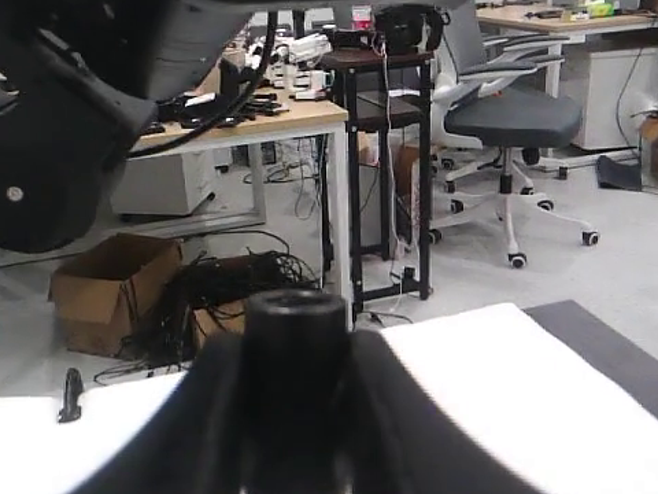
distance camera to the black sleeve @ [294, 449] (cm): 10.8
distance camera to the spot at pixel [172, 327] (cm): 205.2
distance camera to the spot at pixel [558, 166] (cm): 345.4
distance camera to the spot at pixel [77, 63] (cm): 23.7
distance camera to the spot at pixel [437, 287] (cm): 243.3
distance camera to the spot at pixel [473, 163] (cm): 305.1
